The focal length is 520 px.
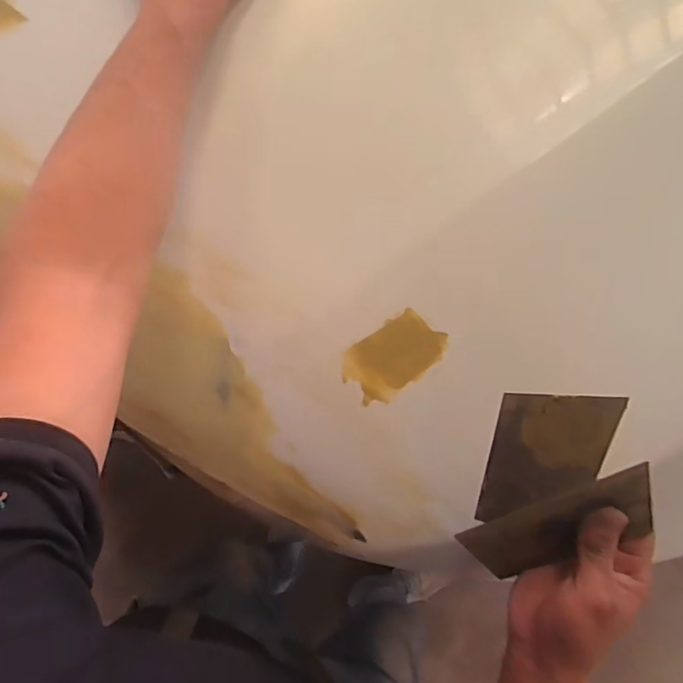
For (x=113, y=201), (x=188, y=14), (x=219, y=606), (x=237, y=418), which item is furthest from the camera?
(x=219, y=606)

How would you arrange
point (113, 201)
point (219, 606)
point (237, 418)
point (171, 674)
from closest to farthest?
1. point (171, 674)
2. point (113, 201)
3. point (237, 418)
4. point (219, 606)

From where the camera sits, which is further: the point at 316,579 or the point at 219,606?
the point at 316,579

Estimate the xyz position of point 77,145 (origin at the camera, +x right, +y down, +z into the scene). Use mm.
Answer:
(-163, -120, 310)

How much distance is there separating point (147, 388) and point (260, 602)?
46.3 centimetres

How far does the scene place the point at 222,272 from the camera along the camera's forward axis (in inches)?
16.70

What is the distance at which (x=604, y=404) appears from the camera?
0.332 meters

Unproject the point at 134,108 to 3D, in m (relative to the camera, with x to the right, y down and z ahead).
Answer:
(-0.139, -0.154, 0.338)

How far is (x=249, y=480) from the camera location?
17.81 inches

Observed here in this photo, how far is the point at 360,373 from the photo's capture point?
0.418m

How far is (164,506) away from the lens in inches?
44.89

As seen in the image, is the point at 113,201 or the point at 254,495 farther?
the point at 254,495

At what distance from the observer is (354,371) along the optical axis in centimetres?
41.9

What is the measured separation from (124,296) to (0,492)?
0.138 m

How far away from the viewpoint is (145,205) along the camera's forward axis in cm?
33.6

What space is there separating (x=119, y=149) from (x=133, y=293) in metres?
0.093

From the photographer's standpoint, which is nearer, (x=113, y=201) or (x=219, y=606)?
(x=113, y=201)

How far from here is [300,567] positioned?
4.496 feet

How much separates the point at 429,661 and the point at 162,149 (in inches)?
60.73

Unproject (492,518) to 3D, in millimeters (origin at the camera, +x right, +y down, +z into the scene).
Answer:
(112, 133, 392)

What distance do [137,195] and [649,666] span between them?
6.174 feet

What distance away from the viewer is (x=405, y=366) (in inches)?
16.61

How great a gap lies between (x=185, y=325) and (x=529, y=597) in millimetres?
344
